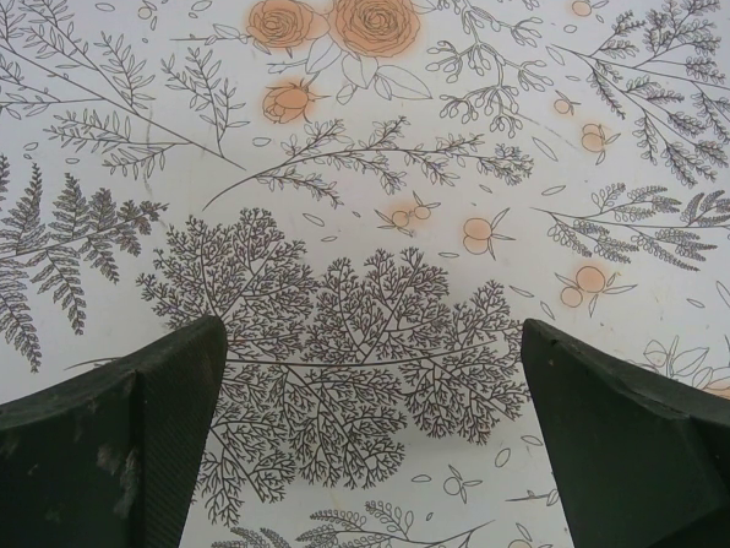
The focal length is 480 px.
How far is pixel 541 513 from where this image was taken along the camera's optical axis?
16.4cm

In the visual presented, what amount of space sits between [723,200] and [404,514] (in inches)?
7.14

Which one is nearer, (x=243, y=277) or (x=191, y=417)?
(x=191, y=417)

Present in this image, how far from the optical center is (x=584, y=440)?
10.8cm

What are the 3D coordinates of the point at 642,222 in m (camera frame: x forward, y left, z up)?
(0.194, -0.113, 0.021)

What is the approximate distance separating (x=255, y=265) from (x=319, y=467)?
2.94 inches

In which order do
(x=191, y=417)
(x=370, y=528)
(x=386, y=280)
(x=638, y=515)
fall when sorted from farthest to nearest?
(x=386, y=280) → (x=370, y=528) → (x=191, y=417) → (x=638, y=515)

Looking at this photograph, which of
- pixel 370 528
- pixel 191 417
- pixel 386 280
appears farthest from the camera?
pixel 386 280

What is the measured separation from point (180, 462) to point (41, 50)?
181 mm

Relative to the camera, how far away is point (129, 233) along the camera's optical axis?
0.583 ft

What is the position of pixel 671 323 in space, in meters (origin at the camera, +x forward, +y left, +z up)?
(0.184, -0.119, -0.019)

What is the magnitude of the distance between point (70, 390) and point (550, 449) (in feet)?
0.37

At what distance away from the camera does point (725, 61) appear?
0.711 ft

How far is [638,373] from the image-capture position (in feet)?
0.33

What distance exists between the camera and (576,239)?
0.19 m

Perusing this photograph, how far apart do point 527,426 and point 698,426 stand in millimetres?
104

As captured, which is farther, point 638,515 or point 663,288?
point 663,288

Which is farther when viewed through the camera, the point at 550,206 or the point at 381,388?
the point at 550,206

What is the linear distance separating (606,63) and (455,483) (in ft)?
0.62

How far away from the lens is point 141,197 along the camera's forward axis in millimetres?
181

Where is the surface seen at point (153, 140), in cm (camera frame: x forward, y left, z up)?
(18.7, 8.3, 5.3)

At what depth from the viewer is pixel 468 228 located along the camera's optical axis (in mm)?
187

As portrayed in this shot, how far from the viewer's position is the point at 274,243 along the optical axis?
18.1 centimetres
